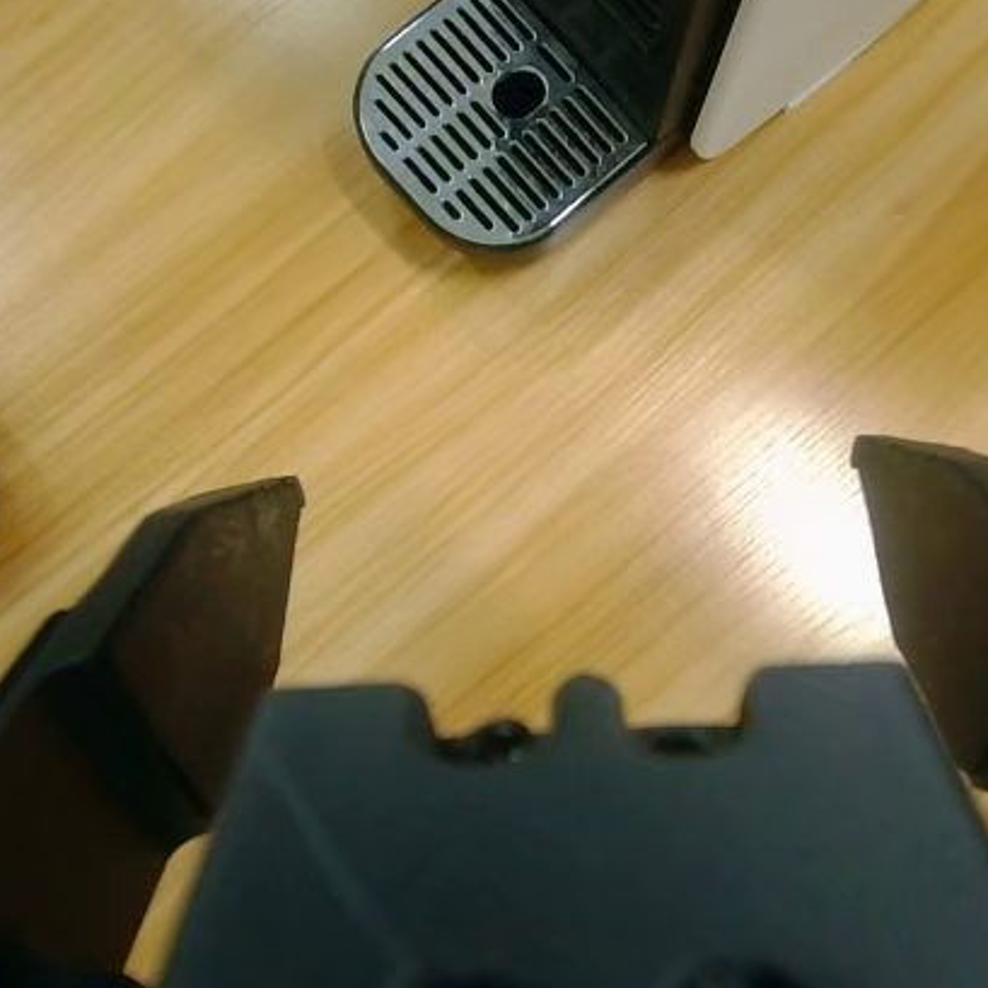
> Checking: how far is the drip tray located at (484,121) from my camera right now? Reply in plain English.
24.1 cm.
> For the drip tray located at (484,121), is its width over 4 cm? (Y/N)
Y
